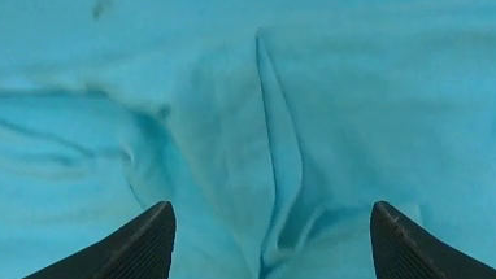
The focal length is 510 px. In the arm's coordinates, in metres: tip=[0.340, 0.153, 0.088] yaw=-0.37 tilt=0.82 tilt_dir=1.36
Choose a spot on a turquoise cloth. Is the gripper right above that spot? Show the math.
Turquoise cloth: pixel (268, 48)
Spot straight below the gripper: (300, 183)
Error right in the image ≈ -0.015 m
Error up in the image ≈ 0.058 m
Image right, in the arm's axes = (cos(yaw), sin(yaw)) = (cos(-0.37), sin(-0.37)) = (0.932, -0.362)
Image up, in the arm's axes = (-sin(yaw), cos(yaw)) = (0.362, 0.932)
Move = error right * image right + error up * image up = -0.015 * (0.932, -0.362) + 0.058 * (0.362, 0.932) = (0.007, 0.059) m
New position = tip + move = (0.340, 0.153) + (0.007, 0.059) = (0.347, 0.212) m
Length of the move = sqrt(0.007^2 + 0.059^2) = 0.059 m
Lined up (within 0.02 m)? 0.059 >= 0.02, so no
